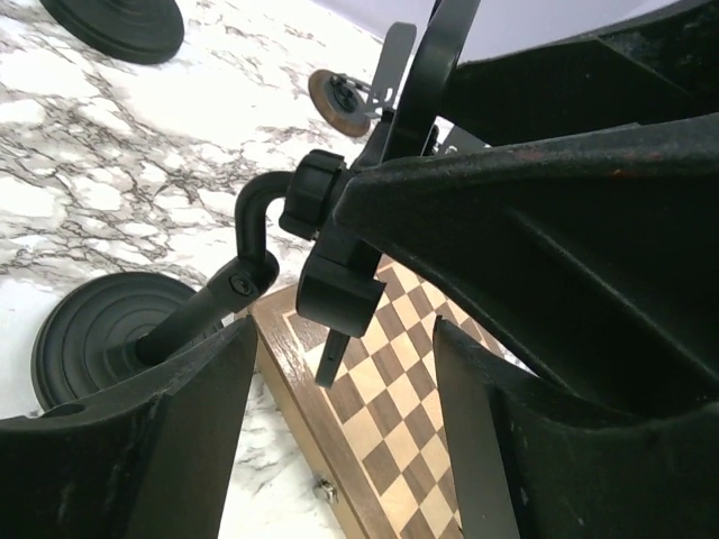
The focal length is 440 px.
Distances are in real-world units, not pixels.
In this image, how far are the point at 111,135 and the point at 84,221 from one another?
0.257 feet

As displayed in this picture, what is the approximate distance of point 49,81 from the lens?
30.9 centimetres

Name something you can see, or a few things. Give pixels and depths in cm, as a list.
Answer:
- phone stand (101, 337): 25.7 cm
- counter (112, 146): 32.2 cm

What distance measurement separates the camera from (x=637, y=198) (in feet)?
0.23

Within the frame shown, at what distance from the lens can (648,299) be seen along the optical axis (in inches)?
3.13

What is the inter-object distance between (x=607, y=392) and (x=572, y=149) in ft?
0.17

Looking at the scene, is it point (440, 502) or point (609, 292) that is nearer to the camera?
point (609, 292)

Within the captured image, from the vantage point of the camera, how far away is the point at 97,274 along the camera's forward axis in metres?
0.28

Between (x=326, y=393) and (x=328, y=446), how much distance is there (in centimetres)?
3.8

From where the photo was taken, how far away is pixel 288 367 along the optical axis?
0.32 metres

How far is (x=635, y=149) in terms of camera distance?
0.07 metres

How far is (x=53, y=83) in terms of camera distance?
1.014 ft

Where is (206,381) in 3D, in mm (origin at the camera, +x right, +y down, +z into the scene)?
(-36, 25, 102)

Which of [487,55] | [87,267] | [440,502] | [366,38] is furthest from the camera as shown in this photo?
[487,55]

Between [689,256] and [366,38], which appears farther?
[366,38]

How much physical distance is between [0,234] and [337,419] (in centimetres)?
24.7

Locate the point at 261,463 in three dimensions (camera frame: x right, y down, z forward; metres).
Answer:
(-0.071, 0.131, 0.306)

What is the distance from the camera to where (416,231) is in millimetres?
93
